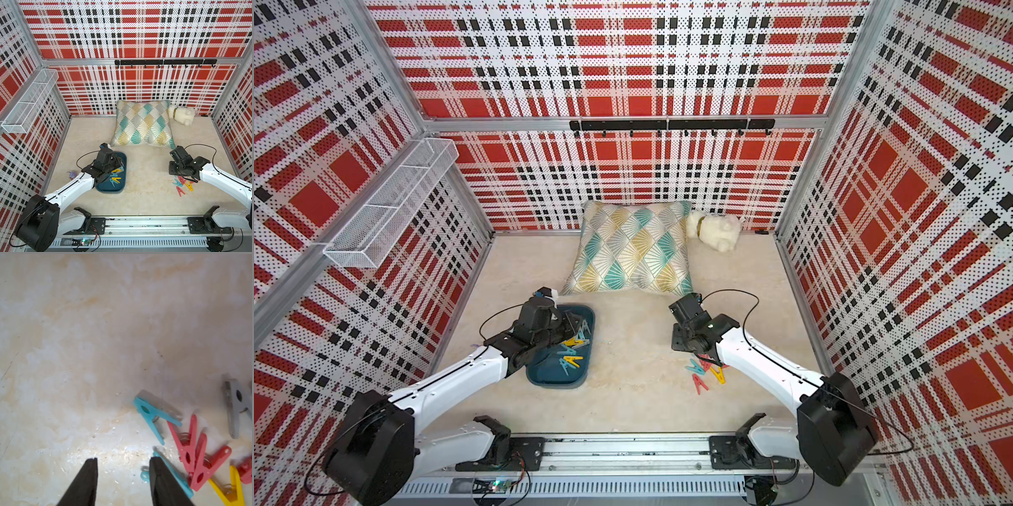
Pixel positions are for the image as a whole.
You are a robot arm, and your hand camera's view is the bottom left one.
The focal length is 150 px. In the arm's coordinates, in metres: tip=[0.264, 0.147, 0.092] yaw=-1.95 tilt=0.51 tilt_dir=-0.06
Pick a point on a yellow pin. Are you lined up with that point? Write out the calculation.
Yellow pin: at (232, 494)
Spot straight below the gripper: (137, 432)
Error right in the picture ≈ 0.100 m
Error up in the picture ≈ -0.055 m
Picture right, in the arm's axes = (cos(yaw), sin(yaw)) = (cos(-1.95), sin(-1.95)) = (-0.370, -0.929)
Picture up, in the arm's axes = (-sin(yaw), cos(yaw)) = (0.929, -0.370)
Move = error right · picture right + error up · picture up = 0.100 · (-0.370, -0.929) + (-0.055) · (0.929, -0.370) = (-0.088, -0.073) m
Target = tip + move = (0.264, 0.147) + (-0.088, -0.073) = (0.176, 0.074) m
Length of the move = √((-0.088)² + (-0.073)²) = 0.114 m
Lined up (within 0.02 m)? 0.114 ≥ 0.02, so no
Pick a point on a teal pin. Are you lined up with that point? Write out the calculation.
Teal pin: at (153, 415)
Spot straight below the gripper: (137, 432)
Error right in the picture ≈ 0.017 m
Error up in the picture ≈ 0.022 m
Picture right, in the arm's axes = (cos(yaw), sin(yaw)) = (cos(-1.95), sin(-1.95)) = (-0.370, -0.929)
Picture up, in the arm's axes = (-sin(yaw), cos(yaw)) = (0.929, -0.370)
Move = error right · picture right + error up · picture up = 0.017 · (-0.370, -0.929) + 0.022 · (0.929, -0.370) = (0.014, -0.024) m
Target = tip + move = (0.264, 0.147) + (0.014, -0.024) = (0.278, 0.123) m
Length of the move = √(0.014² + (-0.024)²) = 0.028 m
Lined up (within 0.02 m)? 0.028 ≥ 0.02, so no
